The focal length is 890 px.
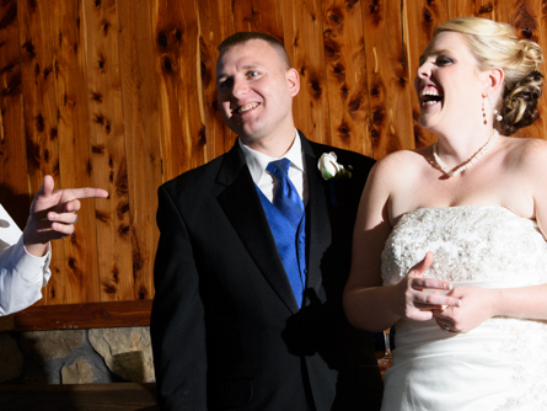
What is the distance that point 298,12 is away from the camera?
3.27 metres

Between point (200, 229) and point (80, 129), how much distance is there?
1545 millimetres

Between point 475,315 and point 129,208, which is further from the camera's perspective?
point 129,208

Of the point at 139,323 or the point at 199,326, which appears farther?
the point at 139,323

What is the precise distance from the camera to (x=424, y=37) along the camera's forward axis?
3.14 m

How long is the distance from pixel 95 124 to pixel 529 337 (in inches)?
81.1

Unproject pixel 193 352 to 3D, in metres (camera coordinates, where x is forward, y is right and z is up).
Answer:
(2.06, -0.19, -0.34)

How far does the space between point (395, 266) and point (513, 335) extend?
0.28 metres

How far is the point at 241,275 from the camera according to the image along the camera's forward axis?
207cm

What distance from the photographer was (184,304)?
207cm

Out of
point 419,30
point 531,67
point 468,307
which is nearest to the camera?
point 468,307

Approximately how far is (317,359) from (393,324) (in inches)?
7.4

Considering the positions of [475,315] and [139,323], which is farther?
[139,323]

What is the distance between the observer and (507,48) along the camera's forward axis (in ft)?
7.07

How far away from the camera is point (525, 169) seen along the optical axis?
200 cm

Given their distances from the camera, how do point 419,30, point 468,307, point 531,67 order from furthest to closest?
point 419,30
point 531,67
point 468,307

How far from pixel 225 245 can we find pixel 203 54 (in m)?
1.44

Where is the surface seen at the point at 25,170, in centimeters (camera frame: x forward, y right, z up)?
(355, -101, 14)

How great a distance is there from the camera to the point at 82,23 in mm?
3493

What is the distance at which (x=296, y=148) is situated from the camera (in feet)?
7.39

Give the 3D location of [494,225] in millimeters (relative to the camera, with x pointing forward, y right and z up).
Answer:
(1948, 469, -42)

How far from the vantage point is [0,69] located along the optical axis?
3574 mm

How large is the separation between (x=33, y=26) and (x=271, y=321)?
6.72 ft
